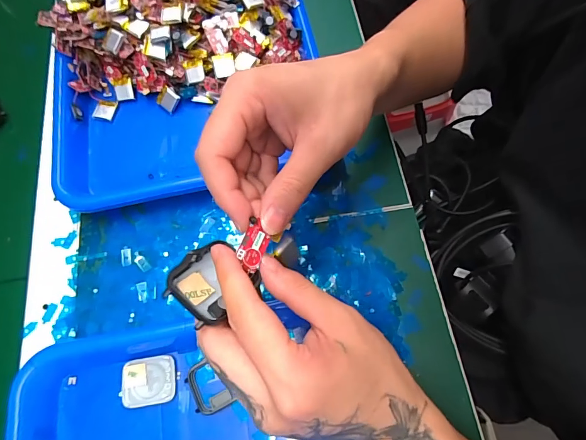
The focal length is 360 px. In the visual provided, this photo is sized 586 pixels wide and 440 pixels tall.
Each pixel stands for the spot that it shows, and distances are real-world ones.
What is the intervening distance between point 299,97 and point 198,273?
0.110 metres

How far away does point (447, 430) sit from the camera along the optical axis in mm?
188

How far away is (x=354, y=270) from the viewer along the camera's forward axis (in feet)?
1.005

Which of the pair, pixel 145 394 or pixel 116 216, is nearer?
pixel 145 394

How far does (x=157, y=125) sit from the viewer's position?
0.360m

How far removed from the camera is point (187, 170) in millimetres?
333

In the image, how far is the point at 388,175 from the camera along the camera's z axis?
335mm

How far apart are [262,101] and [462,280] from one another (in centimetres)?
32.1

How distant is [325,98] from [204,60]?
0.202 meters

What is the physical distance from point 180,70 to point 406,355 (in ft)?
1.063

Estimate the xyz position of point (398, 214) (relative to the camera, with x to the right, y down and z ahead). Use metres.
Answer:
(0.097, -0.005, 0.325)

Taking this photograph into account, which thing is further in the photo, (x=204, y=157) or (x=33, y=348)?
(x=33, y=348)

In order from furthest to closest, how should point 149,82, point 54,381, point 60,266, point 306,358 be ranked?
1. point 149,82
2. point 60,266
3. point 54,381
4. point 306,358

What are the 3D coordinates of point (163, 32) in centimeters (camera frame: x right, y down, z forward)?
(-11.9, -17.3, 33.9)

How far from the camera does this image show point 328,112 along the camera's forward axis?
196 millimetres

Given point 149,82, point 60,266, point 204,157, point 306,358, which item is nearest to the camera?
point 306,358

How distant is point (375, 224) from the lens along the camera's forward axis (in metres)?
0.323

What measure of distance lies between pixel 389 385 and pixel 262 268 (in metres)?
0.090

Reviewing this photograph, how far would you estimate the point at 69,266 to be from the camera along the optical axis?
0.318 metres

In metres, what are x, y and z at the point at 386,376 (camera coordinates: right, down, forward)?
(0.048, 0.079, 0.182)

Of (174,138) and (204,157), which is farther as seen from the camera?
(174,138)

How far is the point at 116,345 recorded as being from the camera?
270 mm
